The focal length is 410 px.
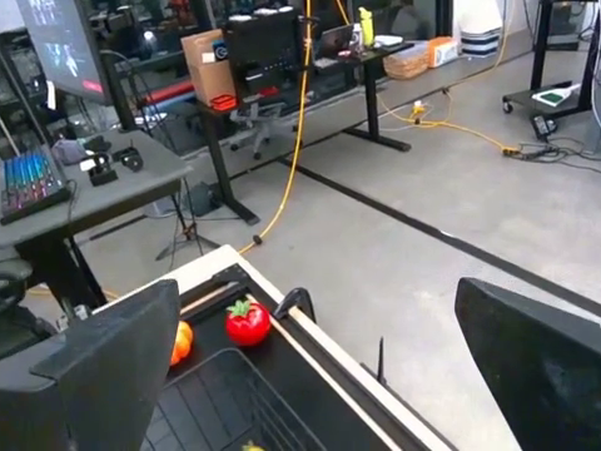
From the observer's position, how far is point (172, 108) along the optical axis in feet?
8.588

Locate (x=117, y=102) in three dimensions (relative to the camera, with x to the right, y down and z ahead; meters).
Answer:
(-0.568, -0.382, 1.236)

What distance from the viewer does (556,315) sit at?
84 mm

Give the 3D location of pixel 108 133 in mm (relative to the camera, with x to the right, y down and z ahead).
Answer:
(-634, -304, 1317)

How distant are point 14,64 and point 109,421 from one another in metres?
3.694

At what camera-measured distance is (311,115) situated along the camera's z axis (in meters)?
4.419

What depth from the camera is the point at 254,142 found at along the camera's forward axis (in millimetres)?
3636

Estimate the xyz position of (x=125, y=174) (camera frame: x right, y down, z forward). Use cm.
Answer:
(-45.1, -13.1, 103.4)

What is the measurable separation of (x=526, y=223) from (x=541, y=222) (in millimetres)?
73

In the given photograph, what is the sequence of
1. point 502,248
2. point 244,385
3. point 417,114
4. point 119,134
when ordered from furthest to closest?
point 417,114 → point 502,248 → point 119,134 → point 244,385

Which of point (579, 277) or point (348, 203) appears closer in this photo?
point (579, 277)

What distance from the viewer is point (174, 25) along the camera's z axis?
3.482 m

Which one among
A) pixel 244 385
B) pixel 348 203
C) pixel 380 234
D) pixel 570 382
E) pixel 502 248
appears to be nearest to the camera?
pixel 570 382

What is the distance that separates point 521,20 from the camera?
5185 millimetres

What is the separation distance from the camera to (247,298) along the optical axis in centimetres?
77.9

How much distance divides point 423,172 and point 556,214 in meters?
0.902

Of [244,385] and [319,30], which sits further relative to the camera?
[319,30]

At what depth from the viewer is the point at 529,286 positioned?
73.00 inches

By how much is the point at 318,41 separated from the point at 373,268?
5.653 feet

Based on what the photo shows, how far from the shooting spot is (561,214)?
2278 mm

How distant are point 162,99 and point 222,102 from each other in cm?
45.8

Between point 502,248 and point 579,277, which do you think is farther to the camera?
point 502,248

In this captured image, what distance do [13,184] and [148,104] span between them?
5.347 feet
